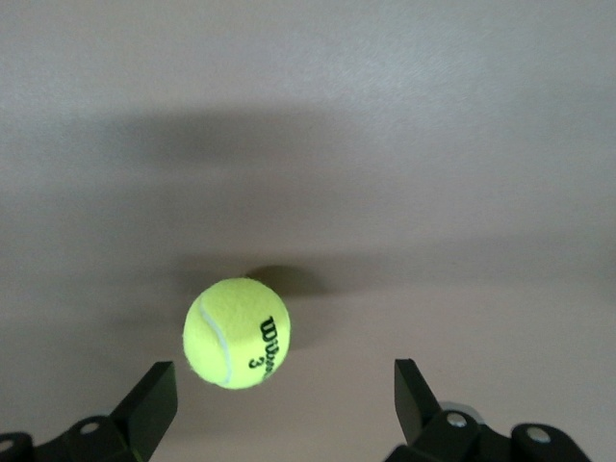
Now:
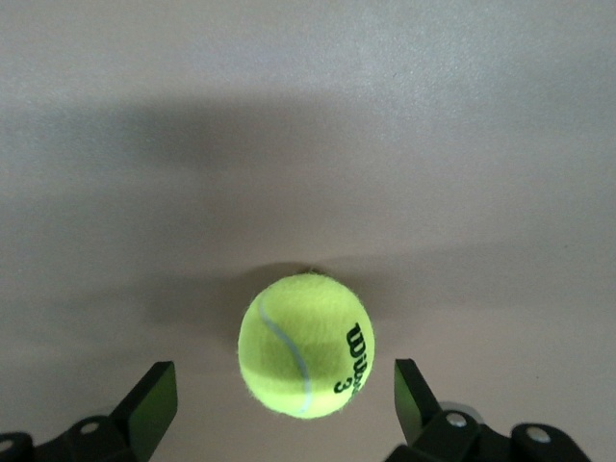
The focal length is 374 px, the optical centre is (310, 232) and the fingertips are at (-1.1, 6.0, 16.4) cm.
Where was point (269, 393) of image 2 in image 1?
[202, 367]
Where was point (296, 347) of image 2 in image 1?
[220, 333]
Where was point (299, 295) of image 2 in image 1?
[228, 294]
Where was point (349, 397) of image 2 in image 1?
[264, 372]
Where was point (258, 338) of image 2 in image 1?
[194, 325]
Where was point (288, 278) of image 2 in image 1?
[227, 280]
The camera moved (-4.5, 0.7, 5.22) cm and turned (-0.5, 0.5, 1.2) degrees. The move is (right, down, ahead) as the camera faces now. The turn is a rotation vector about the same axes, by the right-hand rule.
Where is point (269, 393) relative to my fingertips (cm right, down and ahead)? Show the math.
In image 1: (202, 367)
Lens distortion: small
Corrected for the turn = (202, 367) rotated by (0.5, -0.5, -1.2) degrees = (202, 366)
Disparity in x = 202 - 269 = -67 px
Pixels from centre = 202 - 310 = -108 px
Depth = (focal length × move right - pixels from centre × move ahead) / disparity = (374 × (-4.5) - (-108) × 5.22) / (-67) = (-1683 - (-563.76)) / (-67) = -1119.24 / (-67) = 16.7 cm
Right of the camera = (x - centre x) × depth / focal length = (269 - 310) × 16.7 / 374 = -1.8 cm
Down from the camera = (y - centre y) × depth / focal length = (393 - 232) × 16.7 / 374 = 7.2 cm
From the fingertips = (right, down, depth) - fingertips = (-1.8, 7.2, 16.7) - (-1.1, 6.0, 16.4) = (-0.7, 1.2, 0.3) cm
Between the fingers? maybe
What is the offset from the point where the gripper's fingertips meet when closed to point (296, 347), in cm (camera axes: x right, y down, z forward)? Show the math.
In image 1: (220, 333)
Lens distortion: small
Corrected for the turn = (220, 333) rotated by (0.5, -0.5, -1.2) degrees = (219, 332)
Disparity in x = 219 - 296 = -77 px
Pixels from centre = 219 - 310 = -91 px
Depth = (focal length × move right - pixels from centre × move ahead) / disparity = (374 × (-4.5) - (-91) × 5.22) / (-77) = (-1683 - (-475.02)) / (-77) = -1207.98 / (-77) = 15.7 cm
Right of the camera = (x - centre x) × depth / focal length = (296 - 310) × 15.7 / 374 = -0.6 cm
Down from the camera = (y - centre y) × depth / focal length = (347 - 232) × 15.7 / 374 = 4.8 cm
From the fingertips = (right, down, depth) - fingertips = (-0.6, 4.8, 15.7) - (-1.1, 6.0, 16.4) = (0.5, -1.2, -0.7) cm
Between the fingers? maybe
